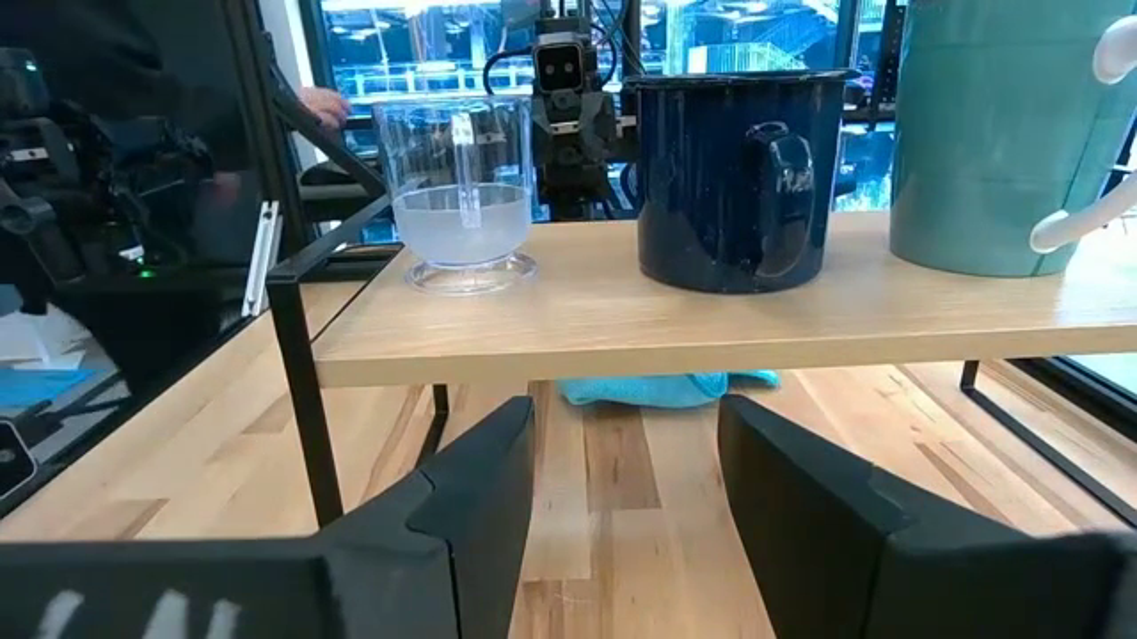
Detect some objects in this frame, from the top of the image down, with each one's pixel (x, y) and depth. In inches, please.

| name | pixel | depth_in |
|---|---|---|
| dark blue mug | [736, 173] | 8.9 |
| turquoise cloth | [18, 389] | 92.4 |
| turquoise cloth | [672, 391] | 17.3 |

